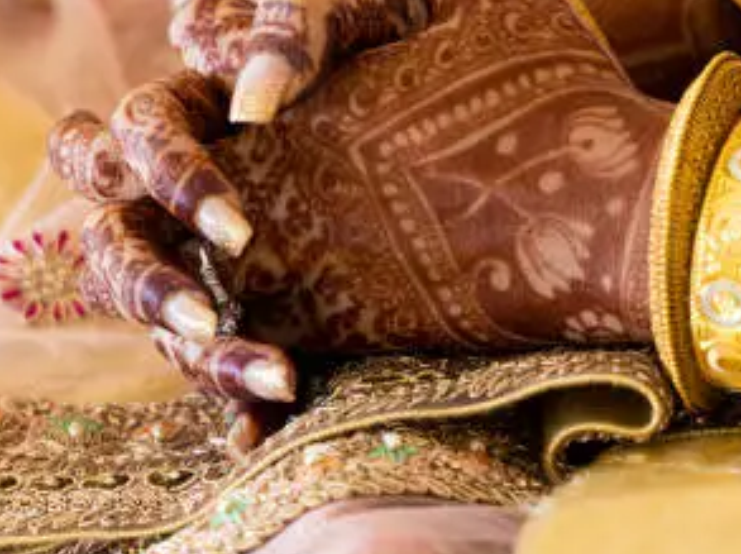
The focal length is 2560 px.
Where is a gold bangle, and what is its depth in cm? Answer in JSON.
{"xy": [684, 208], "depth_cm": 54.0}
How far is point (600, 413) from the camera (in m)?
0.549
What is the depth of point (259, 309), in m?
0.580
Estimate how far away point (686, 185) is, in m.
0.541
